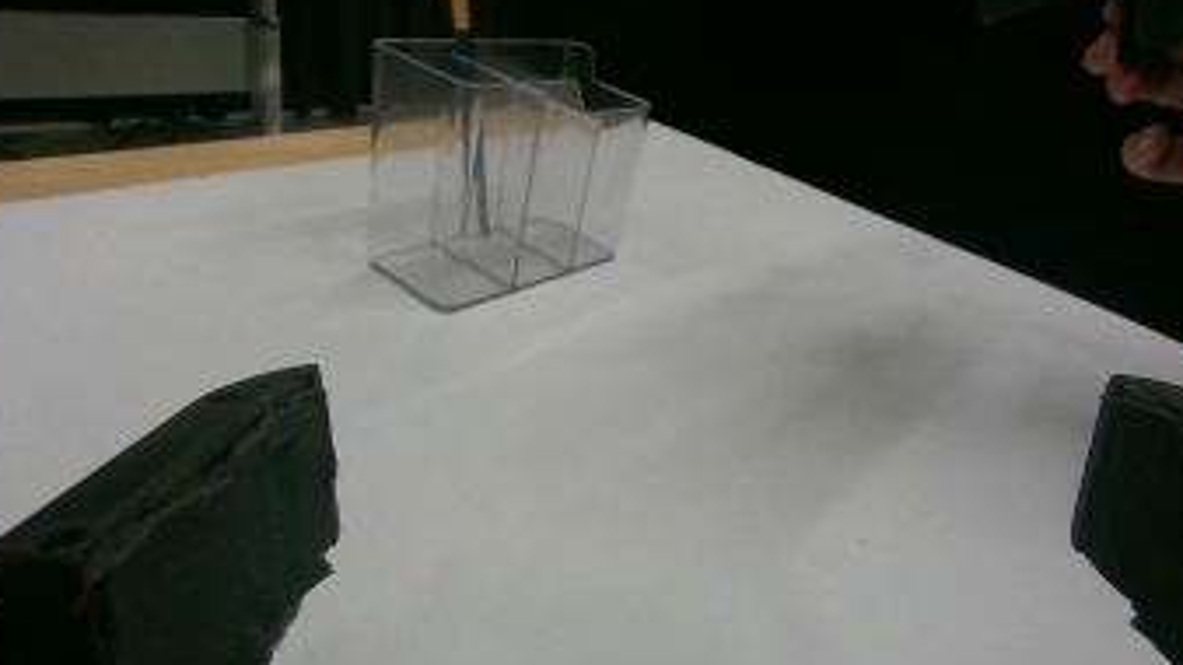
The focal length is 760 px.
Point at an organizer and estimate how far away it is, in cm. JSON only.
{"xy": [505, 138], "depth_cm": 31.5}
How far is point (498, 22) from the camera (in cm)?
262.7
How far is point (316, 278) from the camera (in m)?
0.343
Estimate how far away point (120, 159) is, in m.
0.446
